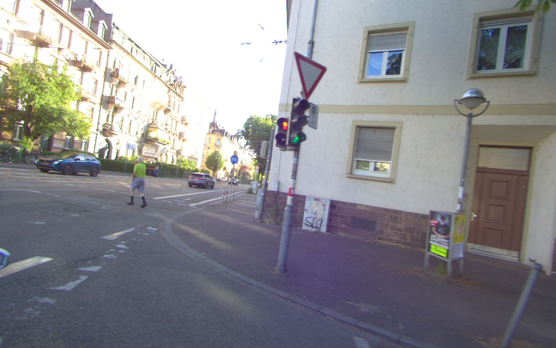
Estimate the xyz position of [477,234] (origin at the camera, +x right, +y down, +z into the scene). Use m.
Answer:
(5.68, 1.47, 8.22)

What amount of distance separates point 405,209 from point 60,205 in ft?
33.2

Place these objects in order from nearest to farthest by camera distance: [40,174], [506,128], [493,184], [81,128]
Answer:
[506,128] → [493,184] → [40,174] → [81,128]

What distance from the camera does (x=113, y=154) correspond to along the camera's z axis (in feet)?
139

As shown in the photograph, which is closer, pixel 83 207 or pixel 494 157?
pixel 494 157

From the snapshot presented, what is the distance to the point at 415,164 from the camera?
844 cm

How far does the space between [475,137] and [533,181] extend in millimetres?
1748

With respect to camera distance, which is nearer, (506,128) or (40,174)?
(506,128)

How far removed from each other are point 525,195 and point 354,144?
4.76m

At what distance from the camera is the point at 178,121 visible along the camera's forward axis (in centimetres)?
6355

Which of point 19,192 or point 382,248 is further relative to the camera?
point 19,192

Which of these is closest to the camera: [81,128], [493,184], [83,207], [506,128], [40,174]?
[506,128]

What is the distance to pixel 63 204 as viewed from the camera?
347 inches

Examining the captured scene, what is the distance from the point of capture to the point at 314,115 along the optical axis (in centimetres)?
514

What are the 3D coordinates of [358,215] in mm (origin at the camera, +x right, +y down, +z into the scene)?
(2483, 1030, 8996)

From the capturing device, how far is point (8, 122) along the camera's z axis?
79.6ft

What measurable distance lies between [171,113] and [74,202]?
5461 centimetres

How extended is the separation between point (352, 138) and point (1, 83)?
32.1 meters

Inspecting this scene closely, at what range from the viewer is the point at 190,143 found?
7218cm

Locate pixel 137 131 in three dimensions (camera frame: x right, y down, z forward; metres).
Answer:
(-23.94, -8.18, 48.26)

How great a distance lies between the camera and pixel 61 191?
11271 mm

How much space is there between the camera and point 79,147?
35.7 metres

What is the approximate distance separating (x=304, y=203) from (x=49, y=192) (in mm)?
9256
